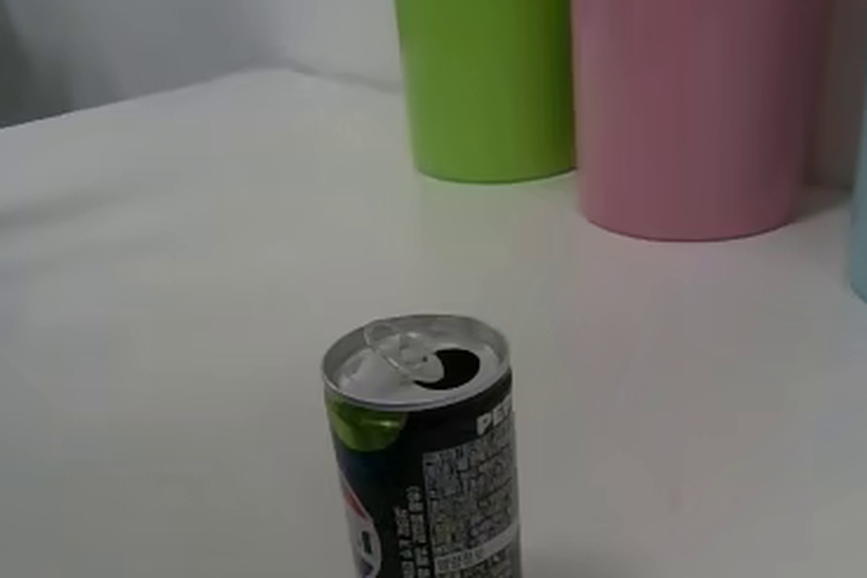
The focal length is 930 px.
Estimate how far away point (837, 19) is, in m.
0.601
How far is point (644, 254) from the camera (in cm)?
57.2
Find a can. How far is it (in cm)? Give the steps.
Pixel: (431, 499)
Opposite edges: (343, 505), (519, 492)
Span in the image = sqrt((519 - 343)**2 + (505 - 492)**2) = 176 px
Physical span ~ 5.1 cm
Distance = focal length * physical span / span in the image = 930 * 5.1 / 176 = 26.9 cm
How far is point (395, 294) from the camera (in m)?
0.543
